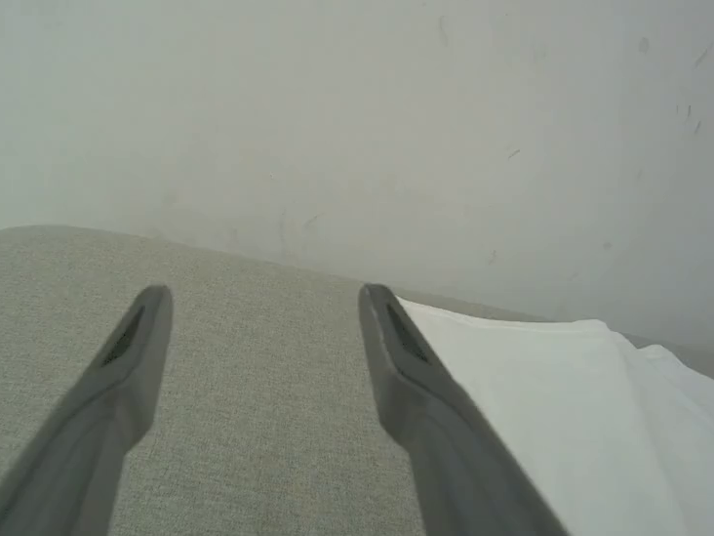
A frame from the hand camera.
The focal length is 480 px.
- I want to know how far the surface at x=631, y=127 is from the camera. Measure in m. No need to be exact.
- 0.55 m
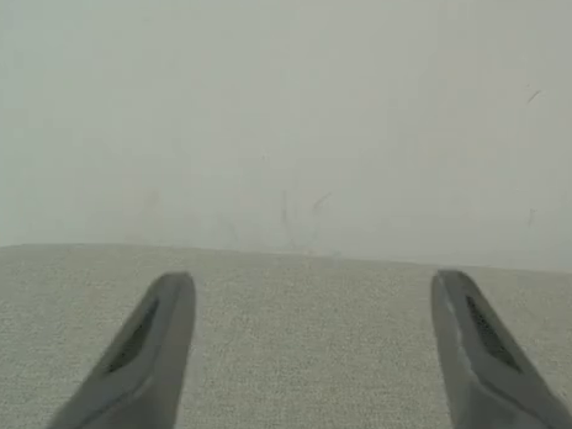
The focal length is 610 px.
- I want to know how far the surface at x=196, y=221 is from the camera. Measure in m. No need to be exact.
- 0.67 m
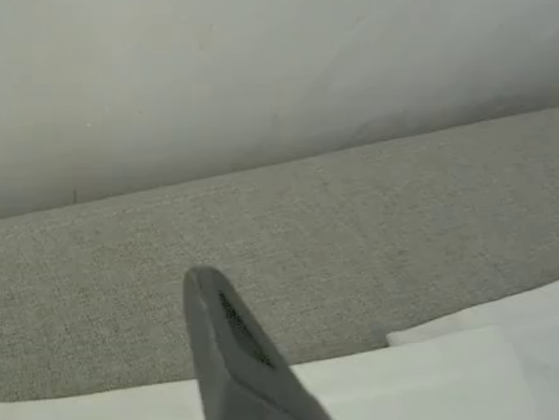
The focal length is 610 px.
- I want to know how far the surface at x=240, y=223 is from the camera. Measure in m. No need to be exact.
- 0.31 m
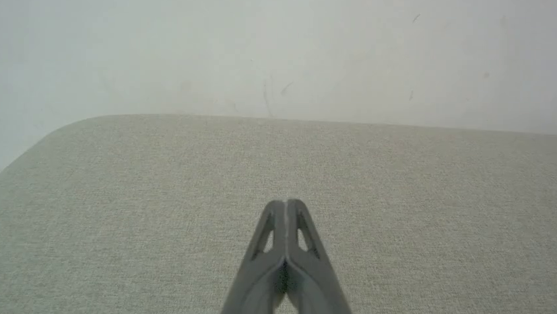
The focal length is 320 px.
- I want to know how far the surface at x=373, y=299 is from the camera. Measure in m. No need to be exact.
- 0.21 m
